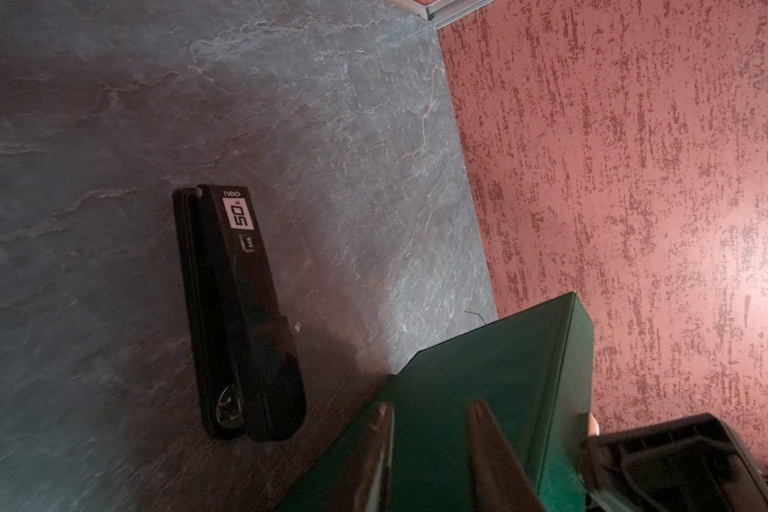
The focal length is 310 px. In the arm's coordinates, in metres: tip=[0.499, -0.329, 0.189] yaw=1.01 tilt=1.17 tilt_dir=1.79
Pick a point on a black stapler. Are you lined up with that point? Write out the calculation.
Black stapler: pixel (248, 377)
Going straight down, the gripper lands at: (177, 371)
Error right in the image ≈ 0.016 m
Error up in the image ≈ -0.002 m
Image right, in the arm's axes = (cos(yaw), sin(yaw)) = (cos(1.01), sin(1.01)) = (0.532, 0.847)
Image up, in the arm's axes = (-sin(yaw), cos(yaw)) = (-0.847, 0.532)
Move = error right × image right + error up × image up = 0.016 × (0.532, 0.847) + (-0.002) × (-0.847, 0.532) = (0.010, 0.012) m
Goal = tip + move = (0.499, -0.329) + (0.010, 0.012) = (0.509, -0.317) m
Distance to move = √(0.010² + 0.012²) = 0.016 m
Lined up (within 0.02 m)? 0.016 < 0.02, so yes
